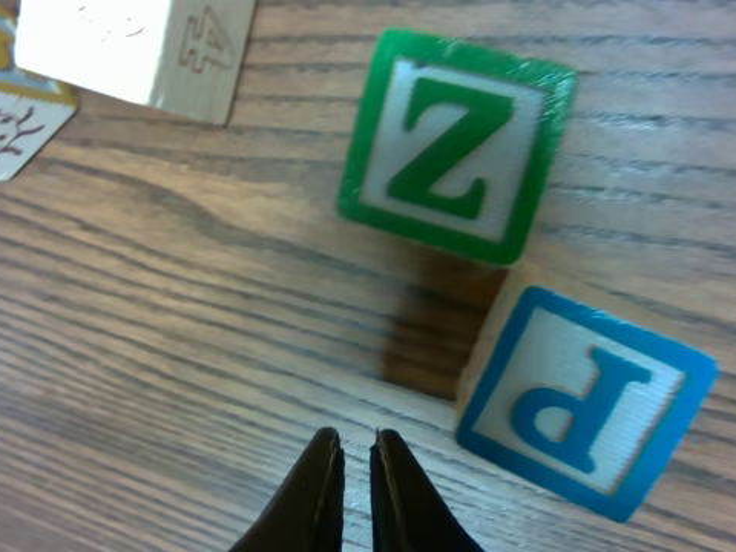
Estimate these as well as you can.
pixel (x=115, y=229) observed depth (cm): 12.4
range to pixel (x=542, y=529) (cm): 11.2
farther from camera (pixel (x=17, y=341) vs pixel (x=672, y=108)): pixel (x=17, y=341)
range to pixel (x=650, y=425) (cm): 7.3
pixel (x=106, y=474) camera range (cm): 13.7
sensor-to-pixel (x=132, y=486) distance (cm): 13.6
